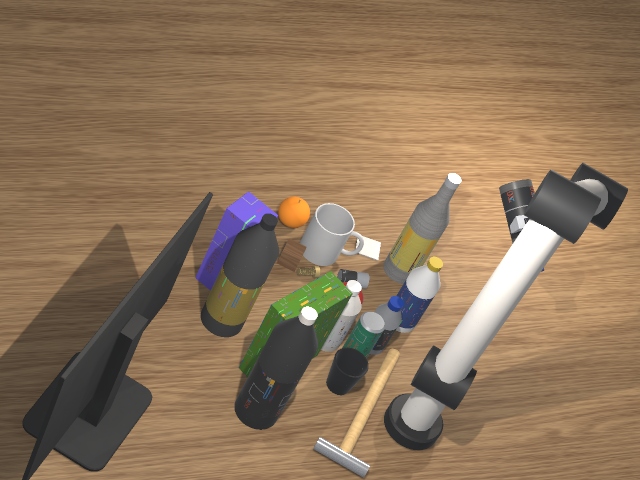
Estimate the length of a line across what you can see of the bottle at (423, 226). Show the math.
Actual size ≈ 7.5 cm
Edges: (409, 218), (440, 236)
Size in pixels = √((440 - 409)² + (236 - 218)²) = 36 px
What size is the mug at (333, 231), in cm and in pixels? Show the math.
Actual size ≈ 11.6 cm
Edges: (304, 245), (354, 222)
Size in pixels = √((354 - 304)² + (245 - 222)²) = 55 px
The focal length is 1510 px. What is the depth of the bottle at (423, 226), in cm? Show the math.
Distance = focal length · actual size / size in pixels = 1510 · 7.5 / 36 = 314.6 cm
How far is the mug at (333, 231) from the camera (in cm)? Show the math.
Distance = focal length · actual size / size in pixels = 1510 · 11.6 / 55 = 318.5 cm
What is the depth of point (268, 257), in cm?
283.3
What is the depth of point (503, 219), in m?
3.502
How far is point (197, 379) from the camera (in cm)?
290.4
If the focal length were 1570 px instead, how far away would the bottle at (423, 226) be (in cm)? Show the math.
Distance = focal length · actual size / size in pixels = 1570 · 7.5 / 36 = 327.1 cm
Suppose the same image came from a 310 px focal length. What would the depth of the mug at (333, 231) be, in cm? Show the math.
Distance = focal length · actual size / size in pixels = 310 · 11.6 / 55 = 65.4 cm
